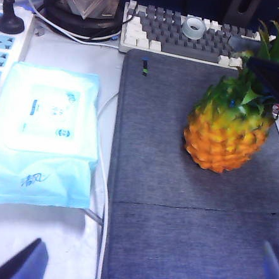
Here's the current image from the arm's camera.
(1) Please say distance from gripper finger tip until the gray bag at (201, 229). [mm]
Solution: 255
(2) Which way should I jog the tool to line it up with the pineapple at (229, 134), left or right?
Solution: right
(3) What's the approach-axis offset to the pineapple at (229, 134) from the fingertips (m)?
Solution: 0.234
